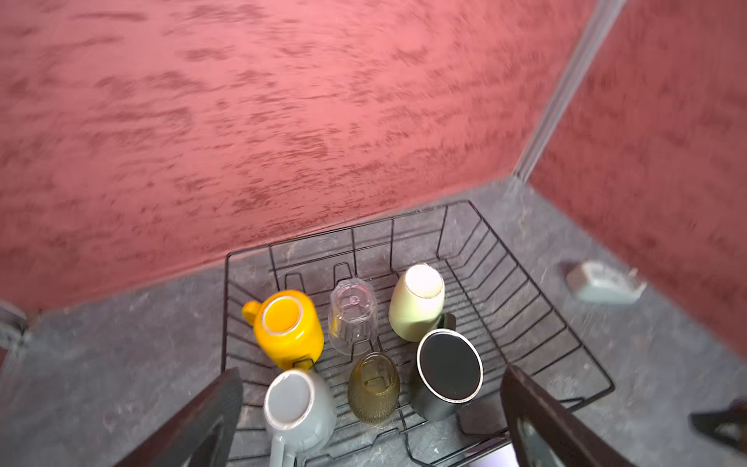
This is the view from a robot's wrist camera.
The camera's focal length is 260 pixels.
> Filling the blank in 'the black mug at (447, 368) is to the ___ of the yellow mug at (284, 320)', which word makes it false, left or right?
Left
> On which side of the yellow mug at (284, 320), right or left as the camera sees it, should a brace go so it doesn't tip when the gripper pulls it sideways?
Right
